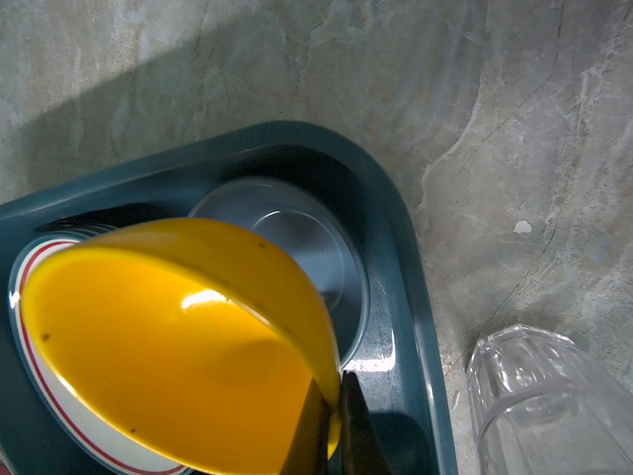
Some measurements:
Query: So how far away from us is the surface at (516,49) in this picture?
1: 7.0 centimeters
2: 12.5 centimeters
Result: 2: 12.5 centimeters
Query: The surface at (227,59) is how far from the surface at (470,205)?
1: 17.2 centimeters
2: 24.5 centimeters
Result: 1: 17.2 centimeters
Query: Which one is closer to the lens, the surface at (79,67) or the surface at (195,425), in this image?
1: the surface at (79,67)
2: the surface at (195,425)
Result: 2: the surface at (195,425)
Query: please estimate depth for the surface at (470,205)
1: 14.8 centimeters
2: 21.6 centimeters
3: 31.7 centimeters
4: 46.4 centimeters
Result: 1: 14.8 centimeters
Query: Where along the depth axis is the surface at (60,60), counting from the camera?
1: 21.6 centimeters
2: 5.5 centimeters
3: 10.9 centimeters
4: 42.9 centimeters
Result: 1: 21.6 centimeters
Query: From this vantage point, how far off is the surface at (392,377)?
1: 38.9 centimeters
2: 18.6 centimeters
Result: 2: 18.6 centimeters
